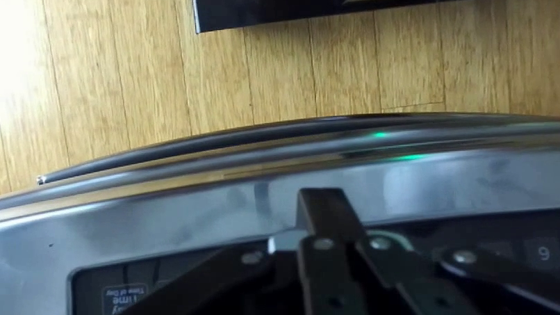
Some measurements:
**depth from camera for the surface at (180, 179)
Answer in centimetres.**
Approx. 24.2 centimetres.

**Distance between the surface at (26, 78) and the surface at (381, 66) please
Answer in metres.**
Approx. 0.762 metres.

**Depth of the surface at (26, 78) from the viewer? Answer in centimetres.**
Approx. 106.2 centimetres.

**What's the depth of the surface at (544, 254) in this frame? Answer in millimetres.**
Approx. 221 millimetres.

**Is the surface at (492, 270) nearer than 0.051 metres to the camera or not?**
No.

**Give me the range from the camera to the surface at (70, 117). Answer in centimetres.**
Approx. 107.6 centimetres.

